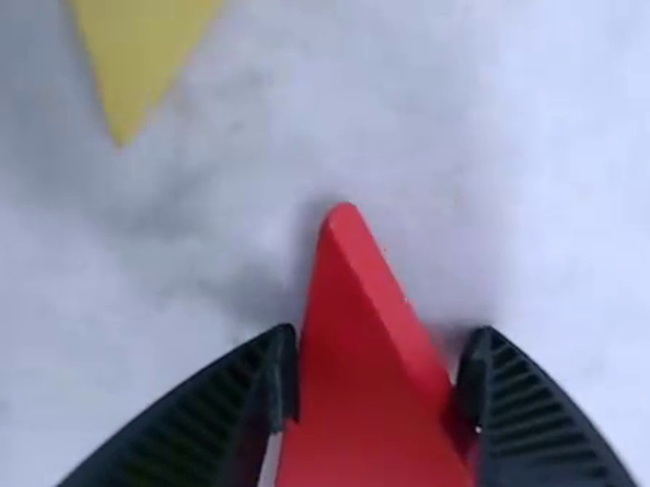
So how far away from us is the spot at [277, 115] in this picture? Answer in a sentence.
From the viewpoint of this photo, the spot at [277, 115] is 11.0 centimetres away.
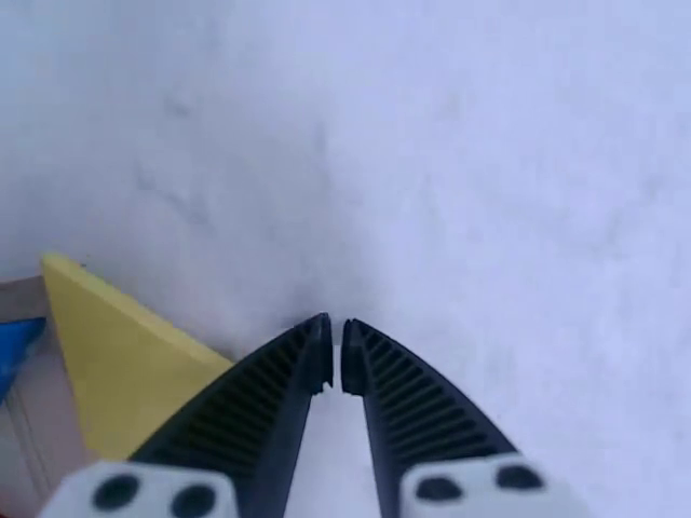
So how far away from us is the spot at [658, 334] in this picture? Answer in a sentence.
From the viewpoint of this photo, the spot at [658, 334] is 13.0 centimetres away.
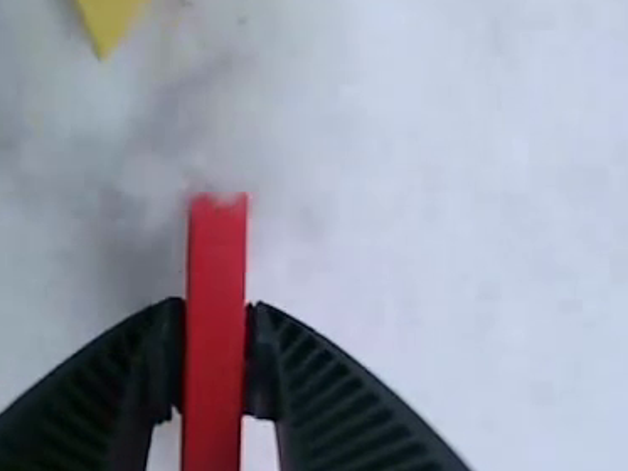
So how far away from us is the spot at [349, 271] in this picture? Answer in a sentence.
From the viewpoint of this photo, the spot at [349, 271] is 13.8 centimetres away.
